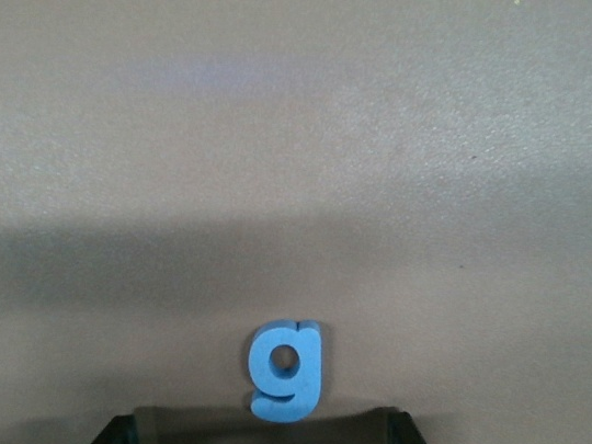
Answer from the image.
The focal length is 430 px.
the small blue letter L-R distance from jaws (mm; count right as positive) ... +9
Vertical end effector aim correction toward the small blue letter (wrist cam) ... up
